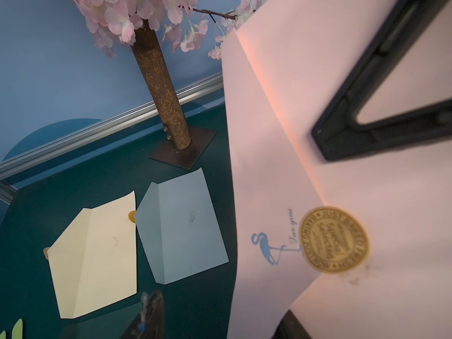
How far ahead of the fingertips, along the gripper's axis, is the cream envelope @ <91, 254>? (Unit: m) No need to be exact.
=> 0.21 m
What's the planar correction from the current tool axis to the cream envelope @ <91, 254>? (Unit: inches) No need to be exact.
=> Left by 9 in, down by 8 in
